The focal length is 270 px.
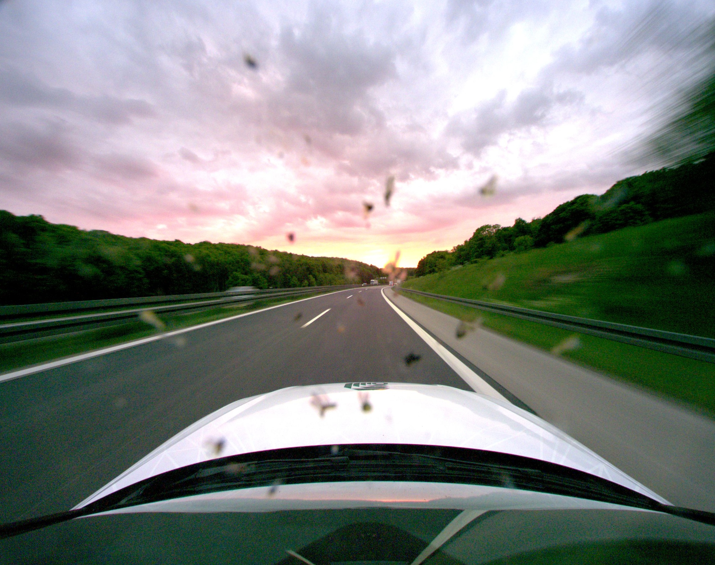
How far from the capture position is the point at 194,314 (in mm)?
12922

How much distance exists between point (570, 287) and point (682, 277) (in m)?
3.42

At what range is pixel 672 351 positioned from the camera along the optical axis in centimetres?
369

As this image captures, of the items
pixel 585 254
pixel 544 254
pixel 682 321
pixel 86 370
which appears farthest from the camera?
pixel 544 254

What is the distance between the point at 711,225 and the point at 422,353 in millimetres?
8204

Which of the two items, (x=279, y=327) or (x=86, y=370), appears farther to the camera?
(x=279, y=327)

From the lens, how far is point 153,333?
8373mm

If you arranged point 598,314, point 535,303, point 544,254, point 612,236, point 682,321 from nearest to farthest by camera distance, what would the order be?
1. point 682,321
2. point 598,314
3. point 535,303
4. point 612,236
5. point 544,254

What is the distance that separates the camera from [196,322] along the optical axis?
10.4 m

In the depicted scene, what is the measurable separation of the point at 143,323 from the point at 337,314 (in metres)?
7.44

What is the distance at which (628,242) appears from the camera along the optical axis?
1120cm

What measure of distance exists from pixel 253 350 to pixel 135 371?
6.87ft

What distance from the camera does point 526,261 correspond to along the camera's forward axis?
58.9ft

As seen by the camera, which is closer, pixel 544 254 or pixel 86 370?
pixel 86 370

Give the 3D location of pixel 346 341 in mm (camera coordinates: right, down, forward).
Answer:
(-410, 1556, 6912)

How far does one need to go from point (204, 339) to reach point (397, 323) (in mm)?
6214

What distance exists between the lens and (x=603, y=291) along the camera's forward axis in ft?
28.7

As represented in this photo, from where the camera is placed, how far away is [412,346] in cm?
640

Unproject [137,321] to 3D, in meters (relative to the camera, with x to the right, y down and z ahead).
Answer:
(-6.88, 1.23, 8.18)

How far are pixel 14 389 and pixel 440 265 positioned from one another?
34.1m

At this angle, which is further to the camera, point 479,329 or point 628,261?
point 628,261

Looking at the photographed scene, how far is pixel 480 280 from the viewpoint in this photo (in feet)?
69.6

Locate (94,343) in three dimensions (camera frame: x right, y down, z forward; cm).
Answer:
(-675, 157, 675)
